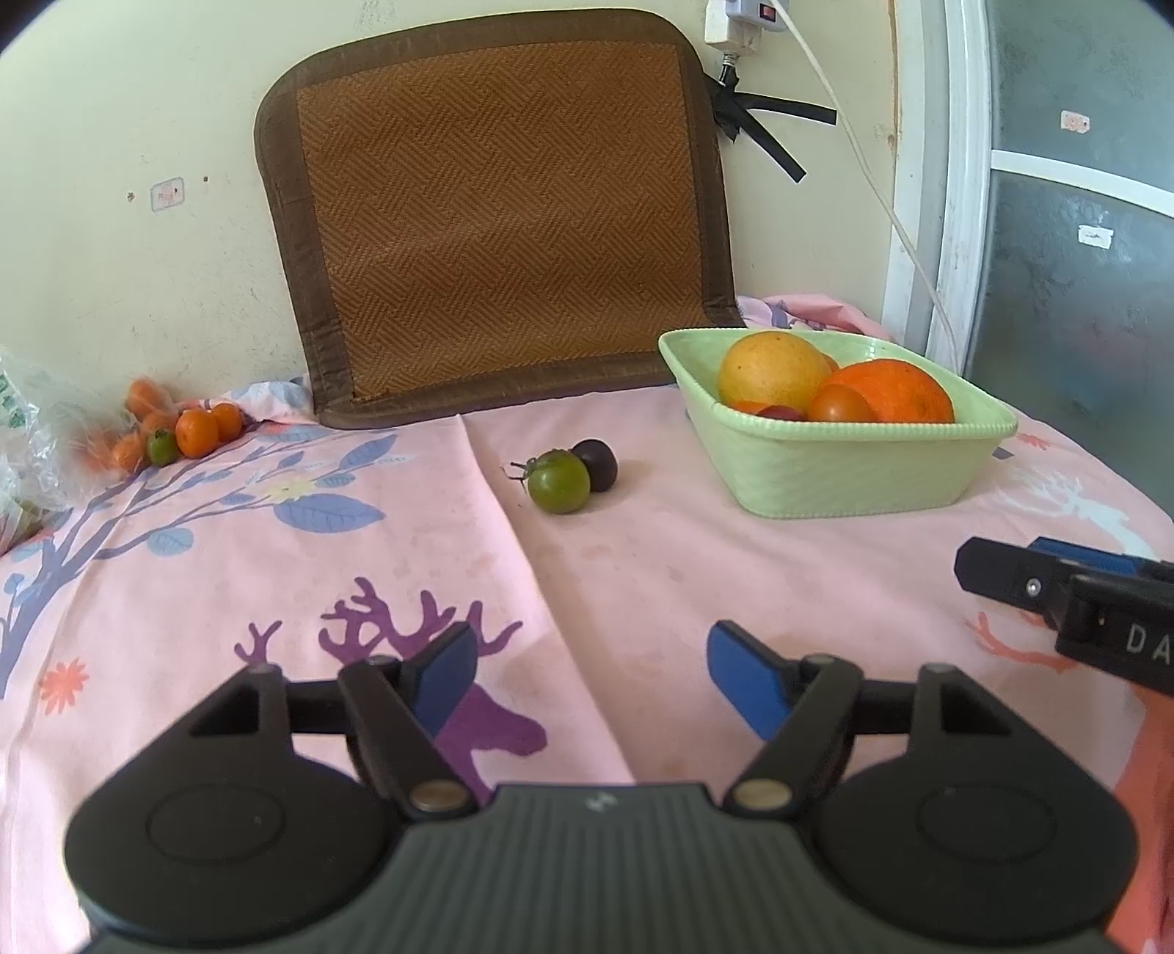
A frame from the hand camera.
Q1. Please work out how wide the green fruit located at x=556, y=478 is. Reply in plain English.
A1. Edge to edge, the green fruit located at x=556, y=478 spans 0.028 m.

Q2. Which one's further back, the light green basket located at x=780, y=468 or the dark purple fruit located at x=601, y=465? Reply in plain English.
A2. Comparing the dark purple fruit located at x=601, y=465 and the light green basket located at x=780, y=468, the more distant object is the dark purple fruit.

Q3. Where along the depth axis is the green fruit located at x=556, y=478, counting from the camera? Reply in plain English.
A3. The green fruit located at x=556, y=478 has a depth from the camera of 0.240 m.

